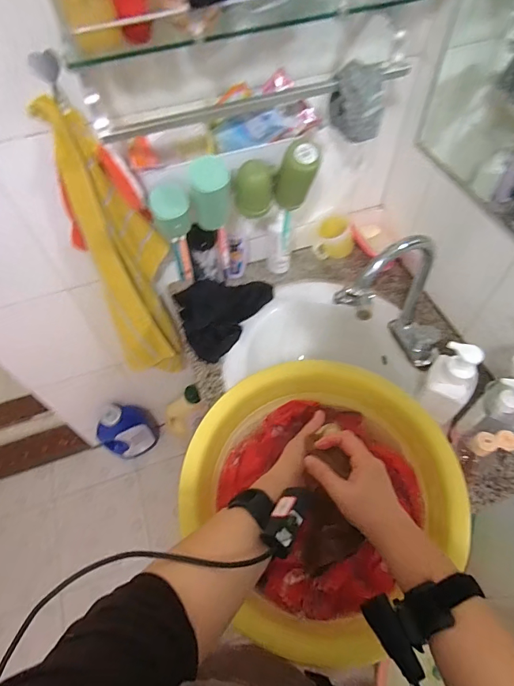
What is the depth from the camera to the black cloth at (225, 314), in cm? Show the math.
Opposite edges: (173, 299), (272, 299)
True size parallel to the image plane ≈ 21.9 cm
Size in pixels = 272 - 173 = 99 px
Focal length ≈ 390 px
Depth = focal length · true size / size in pixels = 390 · 21.9 / 99 = 86.3 cm
